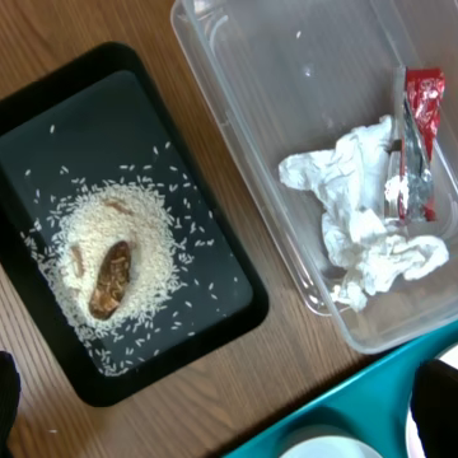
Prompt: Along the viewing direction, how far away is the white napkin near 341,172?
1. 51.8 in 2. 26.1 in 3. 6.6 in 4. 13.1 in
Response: 4. 13.1 in

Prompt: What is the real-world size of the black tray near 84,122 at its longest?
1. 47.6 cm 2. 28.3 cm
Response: 2. 28.3 cm

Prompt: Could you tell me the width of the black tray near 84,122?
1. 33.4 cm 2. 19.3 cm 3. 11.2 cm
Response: 2. 19.3 cm

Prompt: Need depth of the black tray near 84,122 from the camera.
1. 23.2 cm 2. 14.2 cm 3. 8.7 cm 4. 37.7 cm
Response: 4. 37.7 cm

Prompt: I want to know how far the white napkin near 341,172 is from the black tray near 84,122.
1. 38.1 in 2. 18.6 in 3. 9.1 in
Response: 3. 9.1 in

